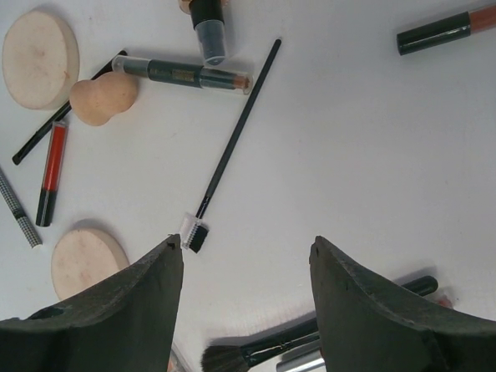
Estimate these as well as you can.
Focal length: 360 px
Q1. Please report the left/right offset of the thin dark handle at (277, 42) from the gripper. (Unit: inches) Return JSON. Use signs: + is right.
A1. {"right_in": 0.8}

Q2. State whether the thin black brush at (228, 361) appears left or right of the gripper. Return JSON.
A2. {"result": "left"}

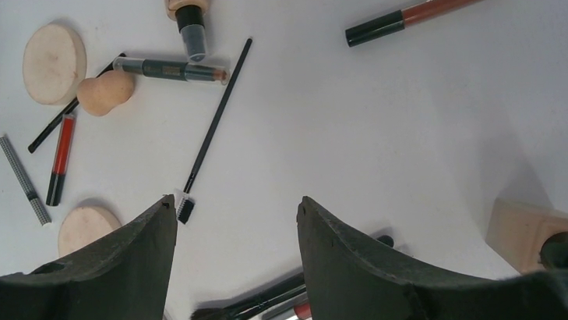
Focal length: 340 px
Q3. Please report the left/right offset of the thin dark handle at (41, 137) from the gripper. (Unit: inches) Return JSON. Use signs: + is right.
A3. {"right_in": -9.0}

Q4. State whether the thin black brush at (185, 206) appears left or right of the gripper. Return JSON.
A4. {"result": "left"}

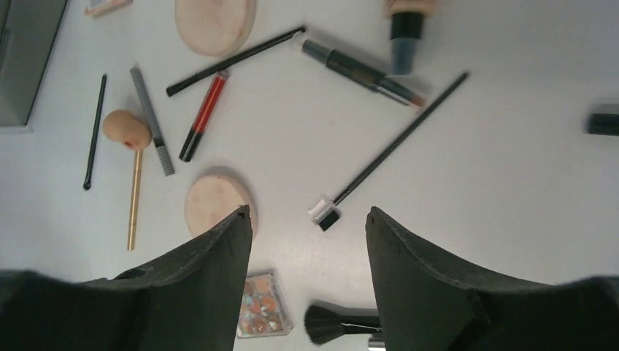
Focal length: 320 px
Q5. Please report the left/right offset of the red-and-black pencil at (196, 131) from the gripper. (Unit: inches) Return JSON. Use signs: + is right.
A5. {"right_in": -4.7}

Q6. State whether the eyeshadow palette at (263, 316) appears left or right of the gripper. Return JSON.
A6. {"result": "left"}

